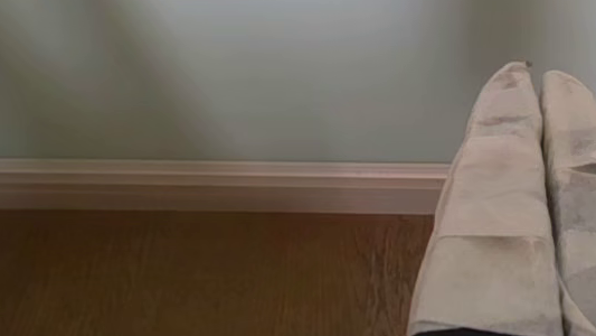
The distance between the camera and the floor near (83, 329) comes out to 35.2 inches.
The distance between the camera and the spot at pixel (91, 177) comes out to 36.8 inches.
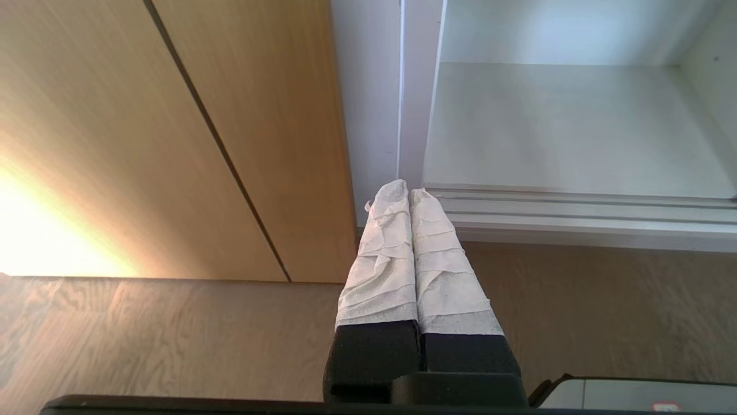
The distance between the camera and the floor near (576, 311) comes out to 31.5 inches.
The distance between the camera and the spot at pixel (163, 172) comes out to 19.9 inches.
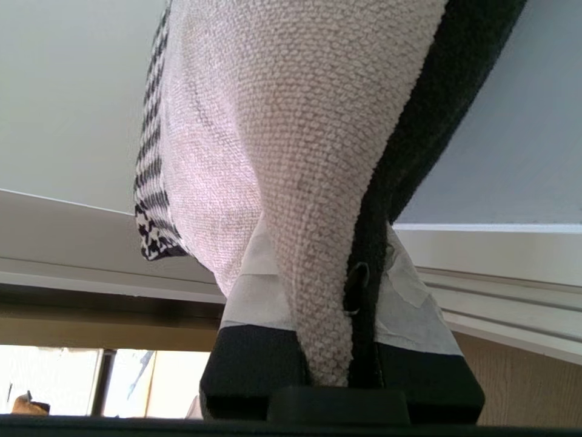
The distance between the camera and the spot at pixel (123, 199) comes out to 22.7 inches.
The distance between the camera and the spot at pixel (99, 328) comes out to 26.6 inches.
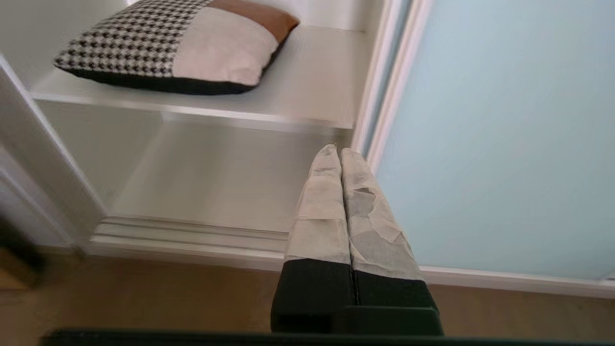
The distance between the camera and the cushion near (178, 45) comes out to 24.1 inches.
The distance between the camera and the frosted door near (509, 139) comes out to 22.9 inches.
